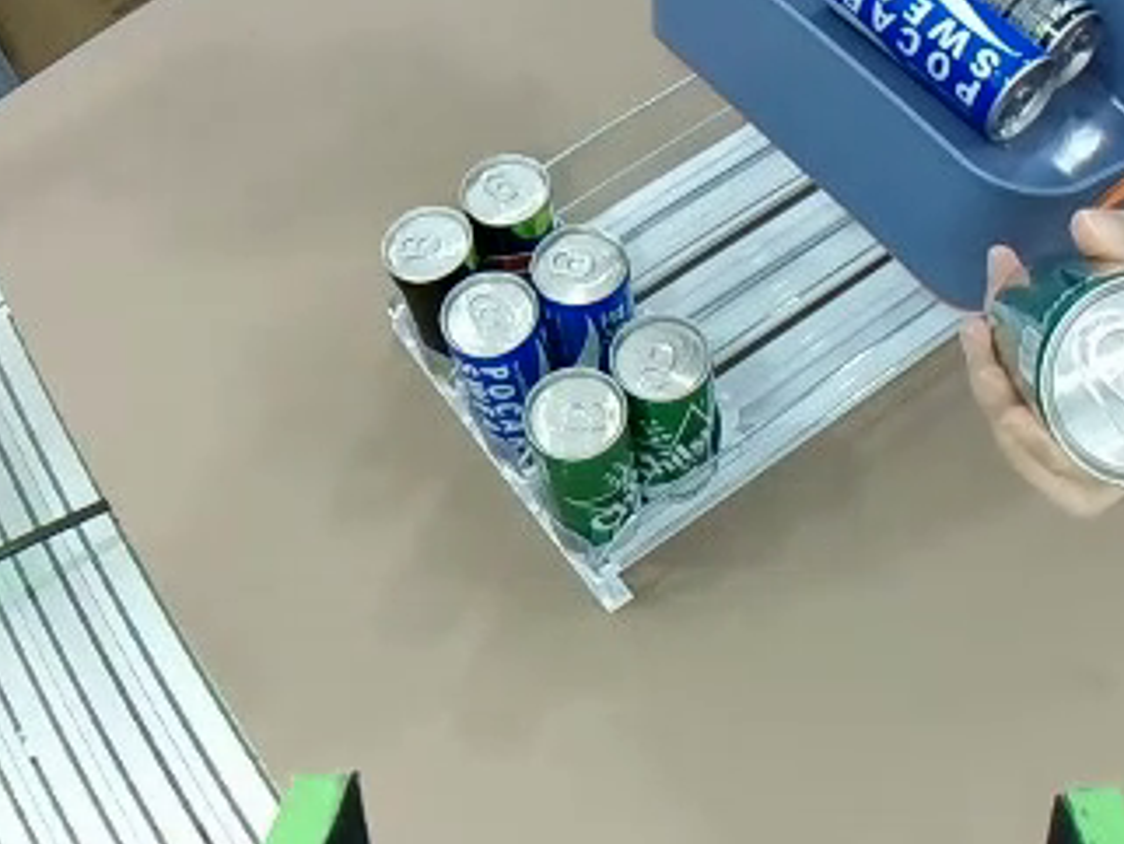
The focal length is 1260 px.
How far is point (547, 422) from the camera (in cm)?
61.9
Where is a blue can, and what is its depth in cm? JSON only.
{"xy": [992, 78], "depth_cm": 59.3}
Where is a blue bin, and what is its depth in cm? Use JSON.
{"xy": [947, 194], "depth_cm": 55.1}
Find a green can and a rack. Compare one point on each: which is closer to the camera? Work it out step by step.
Green can: at (583, 422), depth ~ 61.8 cm
Rack: at (814, 323), depth ~ 79.3 cm
Depths: 61.8 < 79.3
Answer: green can
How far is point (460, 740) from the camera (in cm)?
69.3
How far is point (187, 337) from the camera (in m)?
0.82
